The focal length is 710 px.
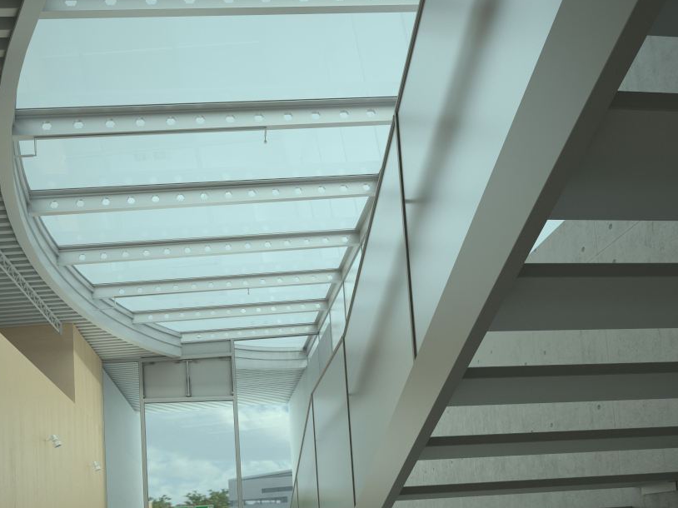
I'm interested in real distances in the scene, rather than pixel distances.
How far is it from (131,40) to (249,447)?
32.6 feet

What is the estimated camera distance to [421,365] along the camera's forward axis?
96.9 inches

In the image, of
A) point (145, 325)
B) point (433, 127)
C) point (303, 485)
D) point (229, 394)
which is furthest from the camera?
point (229, 394)

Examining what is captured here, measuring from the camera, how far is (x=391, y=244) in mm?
3008

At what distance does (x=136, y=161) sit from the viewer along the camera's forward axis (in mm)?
8799

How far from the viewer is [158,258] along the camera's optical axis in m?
11.0

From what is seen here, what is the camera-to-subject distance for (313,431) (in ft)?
17.6

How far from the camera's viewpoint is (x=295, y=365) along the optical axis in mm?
15867

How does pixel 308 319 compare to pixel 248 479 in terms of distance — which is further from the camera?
pixel 308 319

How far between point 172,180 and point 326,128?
80.6 inches

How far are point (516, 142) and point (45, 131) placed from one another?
6829 millimetres

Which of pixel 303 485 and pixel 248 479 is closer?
pixel 303 485

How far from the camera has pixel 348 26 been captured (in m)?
7.21

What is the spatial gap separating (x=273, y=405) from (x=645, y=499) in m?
12.4

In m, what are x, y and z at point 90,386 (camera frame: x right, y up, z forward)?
(-4.80, -2.47, 13.53)

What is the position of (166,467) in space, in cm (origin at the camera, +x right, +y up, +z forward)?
(-371, -440, 1454)

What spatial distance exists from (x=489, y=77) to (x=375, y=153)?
24.5 feet

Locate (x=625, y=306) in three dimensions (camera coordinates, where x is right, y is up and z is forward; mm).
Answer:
(877, -156, 2224)

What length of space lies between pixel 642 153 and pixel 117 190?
8379mm

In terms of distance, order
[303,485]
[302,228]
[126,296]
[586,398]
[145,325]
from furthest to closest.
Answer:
[145,325] > [126,296] > [302,228] > [303,485] > [586,398]

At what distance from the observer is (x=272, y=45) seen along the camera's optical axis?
7.29 metres

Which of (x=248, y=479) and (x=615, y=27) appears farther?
(x=248, y=479)

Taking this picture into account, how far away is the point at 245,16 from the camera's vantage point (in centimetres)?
689
